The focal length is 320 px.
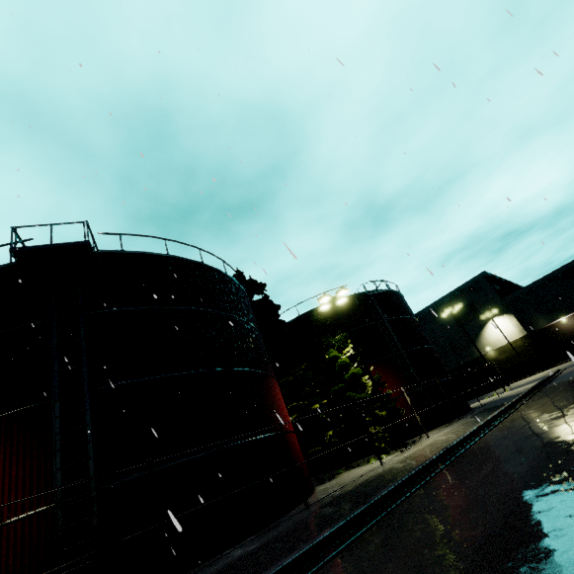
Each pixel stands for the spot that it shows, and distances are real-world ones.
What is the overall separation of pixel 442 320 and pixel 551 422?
47.7 metres

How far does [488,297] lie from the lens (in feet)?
161

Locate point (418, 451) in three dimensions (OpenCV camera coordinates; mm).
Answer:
(6102, 7694, 14449)

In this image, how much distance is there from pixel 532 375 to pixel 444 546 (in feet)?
166

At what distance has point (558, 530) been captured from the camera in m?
3.68

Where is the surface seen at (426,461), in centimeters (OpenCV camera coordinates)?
(441, 556, 984)

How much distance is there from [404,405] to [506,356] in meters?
33.0

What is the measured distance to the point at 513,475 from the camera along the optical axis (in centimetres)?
625

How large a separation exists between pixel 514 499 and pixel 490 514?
560mm

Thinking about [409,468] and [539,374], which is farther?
[539,374]

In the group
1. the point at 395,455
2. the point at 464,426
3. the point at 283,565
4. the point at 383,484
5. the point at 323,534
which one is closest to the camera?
the point at 283,565

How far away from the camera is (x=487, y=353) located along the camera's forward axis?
48.5 meters

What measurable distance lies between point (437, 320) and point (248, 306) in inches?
1761

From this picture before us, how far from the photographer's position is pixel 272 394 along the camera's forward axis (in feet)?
53.1

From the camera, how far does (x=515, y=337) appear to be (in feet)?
151

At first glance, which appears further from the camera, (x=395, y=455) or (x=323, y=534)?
(x=395, y=455)

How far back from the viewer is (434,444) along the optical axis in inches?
604

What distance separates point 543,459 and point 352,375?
14583 millimetres

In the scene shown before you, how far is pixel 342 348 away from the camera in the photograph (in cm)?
2291

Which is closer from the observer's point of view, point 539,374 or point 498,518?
point 498,518

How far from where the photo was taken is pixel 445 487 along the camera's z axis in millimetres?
7373

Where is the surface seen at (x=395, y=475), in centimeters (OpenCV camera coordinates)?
(417, 726, 1190)

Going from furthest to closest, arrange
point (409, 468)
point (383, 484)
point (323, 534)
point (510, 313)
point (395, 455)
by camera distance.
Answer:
point (510, 313), point (395, 455), point (409, 468), point (383, 484), point (323, 534)
